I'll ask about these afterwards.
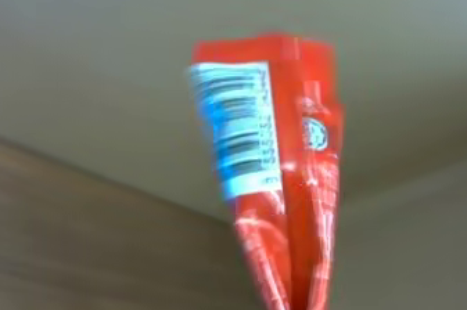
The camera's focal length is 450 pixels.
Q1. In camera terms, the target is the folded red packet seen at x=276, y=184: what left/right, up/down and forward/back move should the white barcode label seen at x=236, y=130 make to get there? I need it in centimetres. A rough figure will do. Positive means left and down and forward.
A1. (-1, 1, 0)

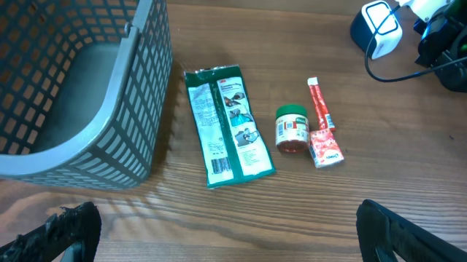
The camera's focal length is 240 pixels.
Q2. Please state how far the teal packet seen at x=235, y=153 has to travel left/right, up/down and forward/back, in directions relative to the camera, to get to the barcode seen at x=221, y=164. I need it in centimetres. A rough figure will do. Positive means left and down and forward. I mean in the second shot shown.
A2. (3, 2, -1)

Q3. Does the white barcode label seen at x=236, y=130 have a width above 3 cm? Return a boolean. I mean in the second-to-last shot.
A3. false

